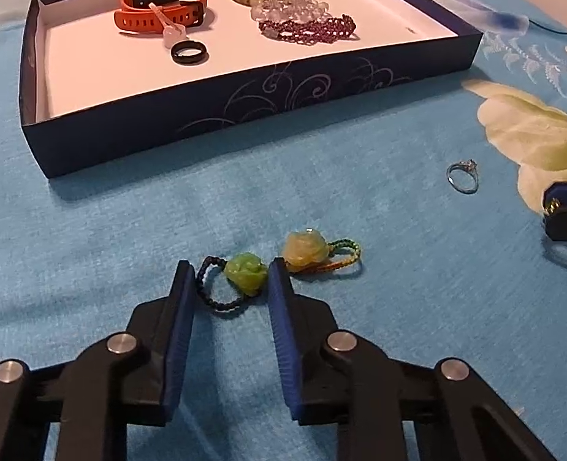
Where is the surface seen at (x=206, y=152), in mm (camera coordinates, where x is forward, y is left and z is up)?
(169, 35, 36)

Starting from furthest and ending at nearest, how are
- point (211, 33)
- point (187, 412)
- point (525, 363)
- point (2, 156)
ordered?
1. point (211, 33)
2. point (2, 156)
3. point (525, 363)
4. point (187, 412)

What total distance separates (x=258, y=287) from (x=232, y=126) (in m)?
0.09

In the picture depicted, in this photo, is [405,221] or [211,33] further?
[211,33]

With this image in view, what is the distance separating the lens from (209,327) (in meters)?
0.12

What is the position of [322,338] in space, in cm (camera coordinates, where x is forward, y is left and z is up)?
(9.1, -1.0, -2.7)

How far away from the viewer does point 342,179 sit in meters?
0.17

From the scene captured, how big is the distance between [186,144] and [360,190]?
8.4 cm

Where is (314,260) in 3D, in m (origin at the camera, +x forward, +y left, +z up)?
(0.136, -0.011, -0.011)

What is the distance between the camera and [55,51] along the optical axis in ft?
0.67

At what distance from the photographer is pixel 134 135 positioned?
15.4cm

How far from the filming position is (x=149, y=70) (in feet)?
0.65

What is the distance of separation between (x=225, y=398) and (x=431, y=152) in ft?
0.51

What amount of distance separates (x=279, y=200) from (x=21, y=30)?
26.3 centimetres

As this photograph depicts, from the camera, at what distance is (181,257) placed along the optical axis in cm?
13.7

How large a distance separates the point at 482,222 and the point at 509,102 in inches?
5.04

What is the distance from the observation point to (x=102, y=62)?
0.20 metres

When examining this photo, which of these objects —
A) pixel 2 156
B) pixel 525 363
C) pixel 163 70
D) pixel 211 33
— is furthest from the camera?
pixel 211 33

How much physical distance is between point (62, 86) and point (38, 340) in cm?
15.4

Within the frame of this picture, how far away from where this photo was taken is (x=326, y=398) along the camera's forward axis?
0.245ft

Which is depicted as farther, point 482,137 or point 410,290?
point 482,137

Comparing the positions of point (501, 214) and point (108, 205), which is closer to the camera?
point (108, 205)

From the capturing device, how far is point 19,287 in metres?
0.12
